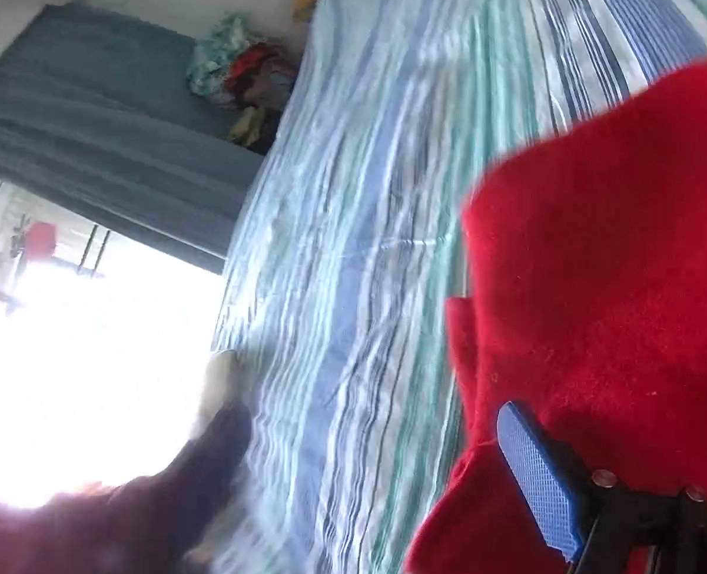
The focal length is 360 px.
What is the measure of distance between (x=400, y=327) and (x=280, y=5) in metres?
1.937

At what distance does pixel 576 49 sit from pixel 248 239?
0.711 meters

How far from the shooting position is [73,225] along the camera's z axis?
1.516 m

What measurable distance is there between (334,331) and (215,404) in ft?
1.213

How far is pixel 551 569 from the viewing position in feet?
0.281

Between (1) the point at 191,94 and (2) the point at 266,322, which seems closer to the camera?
(2) the point at 266,322

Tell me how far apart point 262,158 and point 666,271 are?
6.368 feet

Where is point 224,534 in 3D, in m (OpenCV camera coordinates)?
(-0.180, 0.330, 0.382)

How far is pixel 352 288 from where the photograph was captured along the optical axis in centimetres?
30.0

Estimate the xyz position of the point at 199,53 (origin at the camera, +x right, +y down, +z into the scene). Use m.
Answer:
(-0.888, -1.347, 1.620)

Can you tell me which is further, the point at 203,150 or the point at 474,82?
the point at 203,150

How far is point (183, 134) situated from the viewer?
1644mm

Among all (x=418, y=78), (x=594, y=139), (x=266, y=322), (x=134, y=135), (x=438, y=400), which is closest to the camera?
(x=594, y=139)

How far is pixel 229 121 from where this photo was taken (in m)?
1.885

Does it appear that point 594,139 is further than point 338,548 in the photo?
No

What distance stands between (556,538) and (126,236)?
1.988 m

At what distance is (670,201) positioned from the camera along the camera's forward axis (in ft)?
0.345

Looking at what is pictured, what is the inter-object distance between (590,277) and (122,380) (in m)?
1.995

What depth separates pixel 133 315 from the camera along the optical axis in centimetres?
166.3

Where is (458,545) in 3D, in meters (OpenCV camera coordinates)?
(0.039, 0.098, 0.107)

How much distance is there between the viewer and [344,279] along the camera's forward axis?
0.318 metres

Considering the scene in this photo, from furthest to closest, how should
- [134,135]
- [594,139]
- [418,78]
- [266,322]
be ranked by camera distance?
1. [134,135]
2. [266,322]
3. [418,78]
4. [594,139]

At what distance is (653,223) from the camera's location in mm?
110
